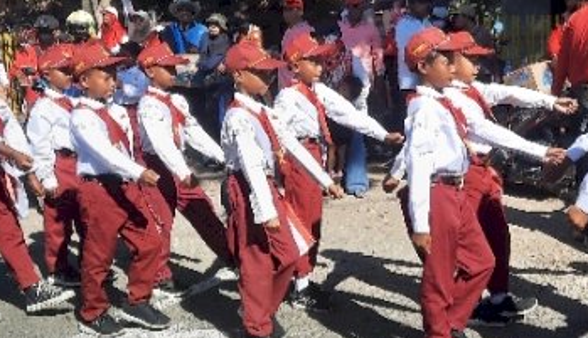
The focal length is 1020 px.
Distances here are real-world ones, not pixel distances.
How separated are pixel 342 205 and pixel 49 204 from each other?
10.3 ft

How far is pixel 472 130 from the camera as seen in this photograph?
545 cm

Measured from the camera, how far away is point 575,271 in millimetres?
6858

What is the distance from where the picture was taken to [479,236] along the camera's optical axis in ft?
17.6

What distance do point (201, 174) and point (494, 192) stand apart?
19.6ft

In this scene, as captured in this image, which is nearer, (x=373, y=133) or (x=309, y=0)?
(x=373, y=133)

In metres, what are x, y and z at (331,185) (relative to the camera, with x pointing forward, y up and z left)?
(6.14, -0.10, -0.22)

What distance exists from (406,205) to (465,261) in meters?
0.42

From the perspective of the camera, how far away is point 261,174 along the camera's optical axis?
5.71 meters

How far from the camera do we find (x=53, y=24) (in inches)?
408

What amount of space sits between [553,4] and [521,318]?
16250 mm

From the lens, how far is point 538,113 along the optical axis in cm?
824

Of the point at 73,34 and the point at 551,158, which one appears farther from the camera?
the point at 73,34

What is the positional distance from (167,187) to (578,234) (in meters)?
3.03

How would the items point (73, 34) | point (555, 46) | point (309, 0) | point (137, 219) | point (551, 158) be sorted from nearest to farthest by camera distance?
1. point (551, 158)
2. point (137, 219)
3. point (555, 46)
4. point (73, 34)
5. point (309, 0)

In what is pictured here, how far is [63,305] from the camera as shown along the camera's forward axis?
684cm

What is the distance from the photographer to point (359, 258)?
25.3 feet

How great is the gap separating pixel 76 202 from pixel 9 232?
20.0 inches

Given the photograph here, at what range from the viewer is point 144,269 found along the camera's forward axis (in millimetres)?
6348

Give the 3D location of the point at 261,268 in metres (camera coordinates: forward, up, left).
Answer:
(5.84, -0.56, 0.18)

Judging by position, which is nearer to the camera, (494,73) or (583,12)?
(583,12)

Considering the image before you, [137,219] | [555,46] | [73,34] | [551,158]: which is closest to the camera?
[551,158]

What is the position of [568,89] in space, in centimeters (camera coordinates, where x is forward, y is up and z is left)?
(720, 57, -198)
